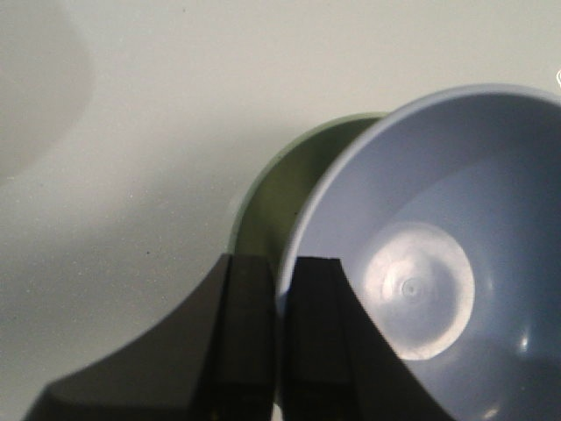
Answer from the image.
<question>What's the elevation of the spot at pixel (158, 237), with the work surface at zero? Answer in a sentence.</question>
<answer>Measured up from the work surface, the spot at pixel (158, 237) is at 0.0 inches.</answer>
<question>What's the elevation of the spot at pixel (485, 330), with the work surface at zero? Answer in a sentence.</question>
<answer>Relative to the work surface, the height of the spot at pixel (485, 330) is 2.7 inches.</answer>
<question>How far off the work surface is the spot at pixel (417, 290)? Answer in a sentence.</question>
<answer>The spot at pixel (417, 290) is 2.7 inches above the work surface.</answer>
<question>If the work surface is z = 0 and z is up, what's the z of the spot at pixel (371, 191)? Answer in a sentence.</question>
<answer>Relative to the work surface, the height of the spot at pixel (371, 191) is 3.4 inches.</answer>
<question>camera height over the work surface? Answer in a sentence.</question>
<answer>The lens's height over the work surface is 9.0 inches.</answer>
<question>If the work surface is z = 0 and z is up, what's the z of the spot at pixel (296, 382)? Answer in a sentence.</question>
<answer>The spot at pixel (296, 382) is 6.1 inches above the work surface.</answer>
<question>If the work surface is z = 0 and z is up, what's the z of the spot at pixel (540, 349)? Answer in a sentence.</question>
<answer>Measured up from the work surface, the spot at pixel (540, 349) is at 3.1 inches.</answer>
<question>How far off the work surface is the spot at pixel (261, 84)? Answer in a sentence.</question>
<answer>The spot at pixel (261, 84) is 0.0 inches above the work surface.</answer>
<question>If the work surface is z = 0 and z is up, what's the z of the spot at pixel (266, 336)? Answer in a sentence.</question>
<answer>Measured up from the work surface, the spot at pixel (266, 336) is at 5.6 inches.</answer>
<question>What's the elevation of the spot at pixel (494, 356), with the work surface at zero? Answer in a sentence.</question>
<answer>Measured up from the work surface, the spot at pixel (494, 356) is at 2.9 inches.</answer>
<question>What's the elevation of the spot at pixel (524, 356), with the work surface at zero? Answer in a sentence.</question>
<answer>Relative to the work surface, the height of the spot at pixel (524, 356) is 3.0 inches.</answer>
